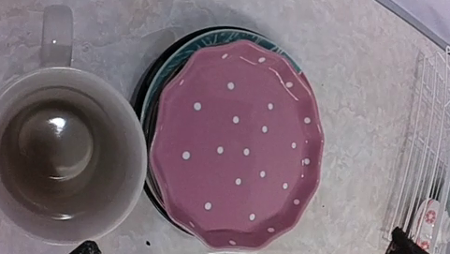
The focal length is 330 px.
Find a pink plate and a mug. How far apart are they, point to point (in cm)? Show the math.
Pink plate: pixel (237, 144), depth ≈ 30.5 cm
Mug: pixel (63, 151), depth ≈ 24.3 cm
Gap across the image ≈ 14.3 cm
Depth gap = 30.5 - 24.3 = 6.2 cm
Straight-line distance = sqrt(gap across the image^2 + depth gap^2) = sqrt(14.3^2 + 6.2^2) = 15.6 cm
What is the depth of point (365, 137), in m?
0.491
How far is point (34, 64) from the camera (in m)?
0.257
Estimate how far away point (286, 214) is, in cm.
32.5
